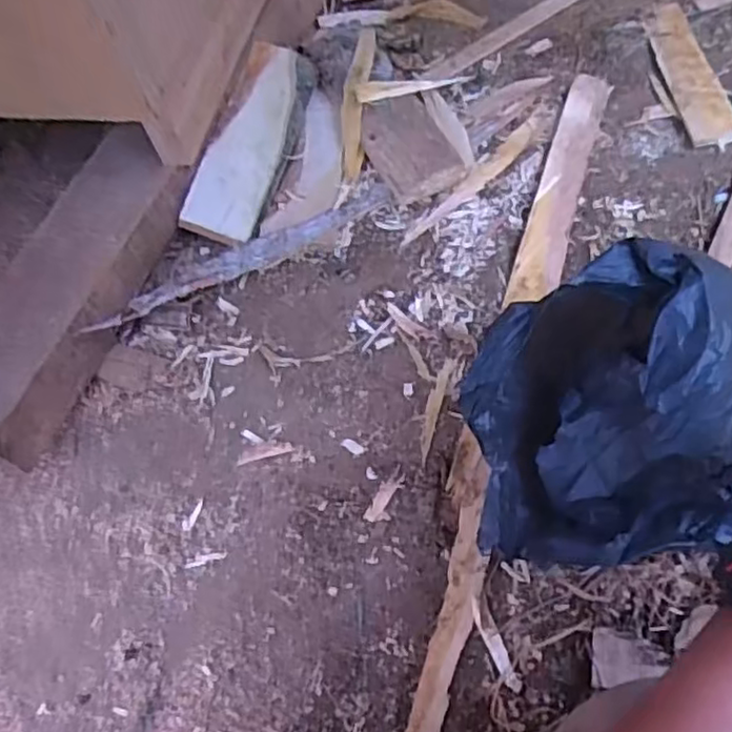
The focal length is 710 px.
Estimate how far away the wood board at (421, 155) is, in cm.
82.9
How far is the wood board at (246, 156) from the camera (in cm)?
84.5
